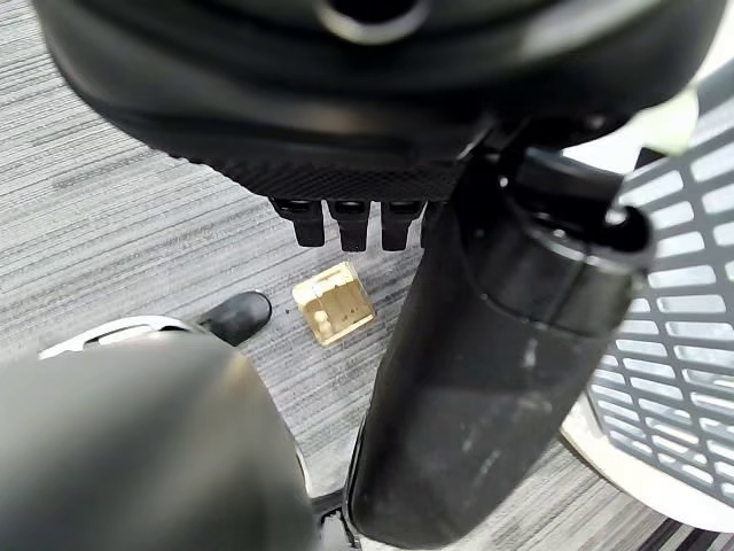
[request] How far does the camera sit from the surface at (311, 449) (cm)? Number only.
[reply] 57.0
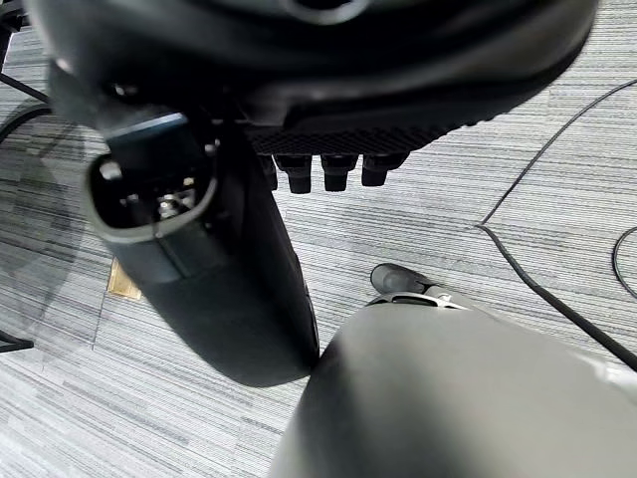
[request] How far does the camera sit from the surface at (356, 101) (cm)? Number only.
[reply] 5.9
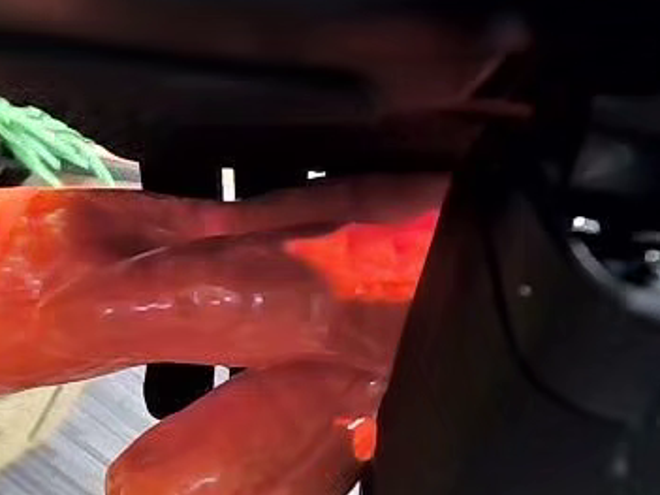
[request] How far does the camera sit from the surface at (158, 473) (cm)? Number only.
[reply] 8.3
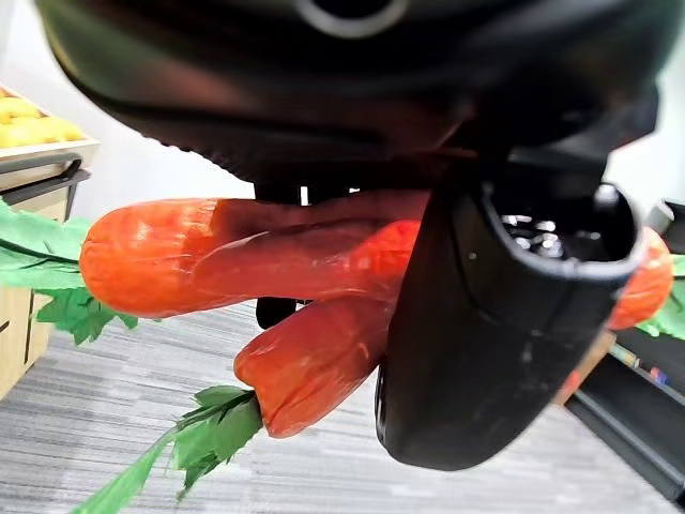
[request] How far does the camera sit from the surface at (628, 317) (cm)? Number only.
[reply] 10.0
